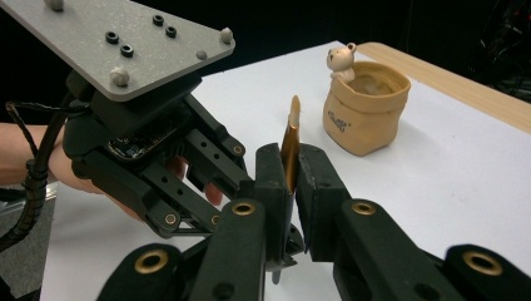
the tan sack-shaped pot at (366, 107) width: 0.076 metres.
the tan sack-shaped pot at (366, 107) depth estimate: 0.255 metres.
